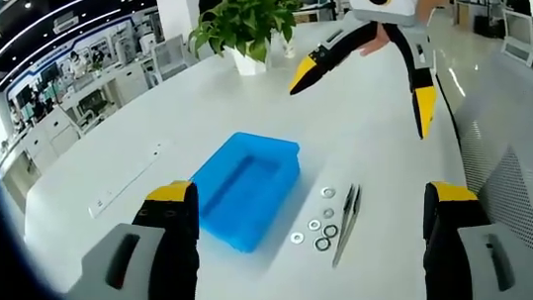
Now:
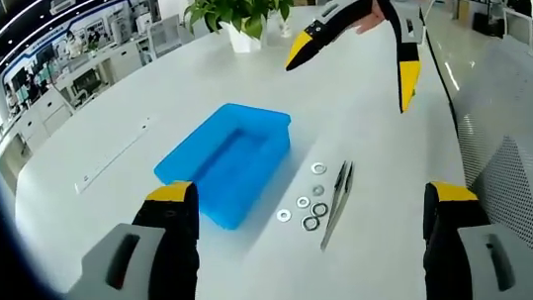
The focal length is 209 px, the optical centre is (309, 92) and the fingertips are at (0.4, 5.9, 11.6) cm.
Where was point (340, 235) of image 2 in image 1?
[350, 254]
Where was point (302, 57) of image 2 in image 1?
[306, 82]
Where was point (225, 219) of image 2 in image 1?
[242, 243]
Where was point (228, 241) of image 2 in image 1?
[246, 263]
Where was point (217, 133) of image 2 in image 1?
[229, 161]
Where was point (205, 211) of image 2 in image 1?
[221, 235]
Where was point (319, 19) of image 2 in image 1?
[324, 44]
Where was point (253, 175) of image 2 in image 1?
[267, 203]
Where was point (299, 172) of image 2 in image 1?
[309, 197]
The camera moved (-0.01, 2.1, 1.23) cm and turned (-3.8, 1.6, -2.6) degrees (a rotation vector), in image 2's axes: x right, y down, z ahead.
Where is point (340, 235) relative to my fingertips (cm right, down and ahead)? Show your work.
Same point in image 1: (350, 254)
Lens distortion: too large to triangulate
Depth by eye: about 17.3 cm
Right of the camera: about 3.1 cm
Down from the camera: about 14.4 cm
From the fingertips = (right, down, depth) - fingertips = (3.1, 14.4, 17.3) - (0.4, 5.9, 11.6) = (2.7, 8.5, 5.7) cm
Between the fingers? no
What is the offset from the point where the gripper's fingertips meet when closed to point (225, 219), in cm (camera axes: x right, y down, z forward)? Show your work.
Same point in image 1: (242, 243)
Lens distortion: too large to triangulate
Depth by eye: about 16.7 cm
Right of the camera: about -8.3 cm
Down from the camera: about 12.6 cm
From the fingertips = (right, down, depth) - fingertips = (-8.3, 12.6, 16.7) - (0.4, 5.9, 11.6) = (-8.7, 6.7, 5.1) cm
Between the fingers? no
